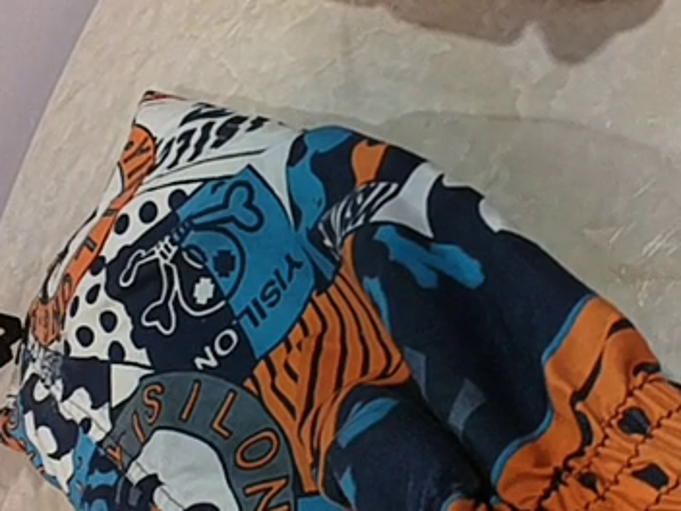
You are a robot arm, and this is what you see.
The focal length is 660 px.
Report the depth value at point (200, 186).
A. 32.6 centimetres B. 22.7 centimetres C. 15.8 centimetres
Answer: A. 32.6 centimetres
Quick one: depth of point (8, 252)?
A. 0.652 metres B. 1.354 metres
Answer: A. 0.652 metres
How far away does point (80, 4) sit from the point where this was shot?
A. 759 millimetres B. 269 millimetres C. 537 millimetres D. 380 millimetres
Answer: A. 759 millimetres
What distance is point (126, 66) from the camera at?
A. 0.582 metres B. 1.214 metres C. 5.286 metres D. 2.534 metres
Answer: A. 0.582 metres
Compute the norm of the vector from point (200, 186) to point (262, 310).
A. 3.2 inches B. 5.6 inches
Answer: A. 3.2 inches
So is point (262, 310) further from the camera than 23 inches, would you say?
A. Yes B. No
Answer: B. No
